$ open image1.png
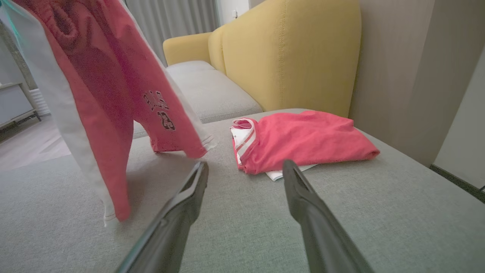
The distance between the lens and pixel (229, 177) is 27cm.
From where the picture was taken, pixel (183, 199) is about 8cm away.
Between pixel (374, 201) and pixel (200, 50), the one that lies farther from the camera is pixel (200, 50).
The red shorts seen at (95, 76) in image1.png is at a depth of 19cm.
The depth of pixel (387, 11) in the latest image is 49cm.
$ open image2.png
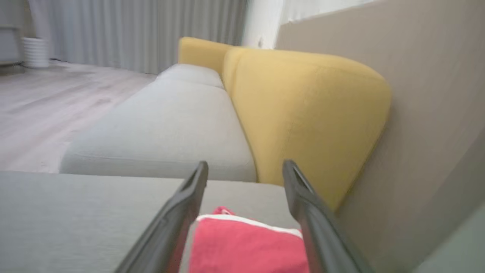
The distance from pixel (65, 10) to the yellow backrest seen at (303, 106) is 395cm.
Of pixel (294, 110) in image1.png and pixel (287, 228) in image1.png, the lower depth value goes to pixel (287, 228) in image1.png.
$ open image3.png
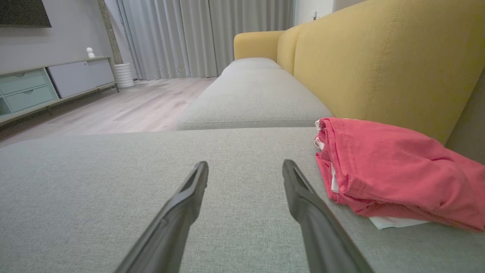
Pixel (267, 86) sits 83cm from the camera.
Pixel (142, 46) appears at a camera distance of 329cm.
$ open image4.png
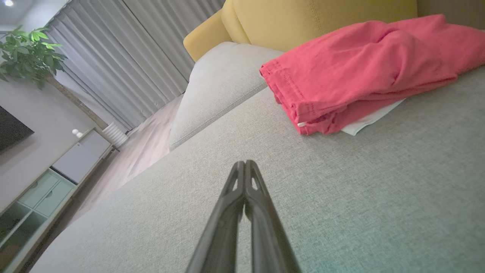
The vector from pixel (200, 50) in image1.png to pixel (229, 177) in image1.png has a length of 265cm.
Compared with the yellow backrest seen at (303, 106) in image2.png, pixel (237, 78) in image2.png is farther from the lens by 85cm.
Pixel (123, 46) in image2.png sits 290cm from the camera.
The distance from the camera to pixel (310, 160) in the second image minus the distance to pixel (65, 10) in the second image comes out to -200cm.
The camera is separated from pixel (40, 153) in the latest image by 206cm.
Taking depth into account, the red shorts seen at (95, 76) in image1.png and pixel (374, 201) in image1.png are 34cm apart.
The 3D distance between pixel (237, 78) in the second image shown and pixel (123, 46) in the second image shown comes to 270cm.
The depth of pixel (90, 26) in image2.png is 269cm.
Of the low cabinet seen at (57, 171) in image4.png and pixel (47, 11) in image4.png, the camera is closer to the low cabinet seen at (57, 171) in image4.png.
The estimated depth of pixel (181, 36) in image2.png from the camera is 297cm.
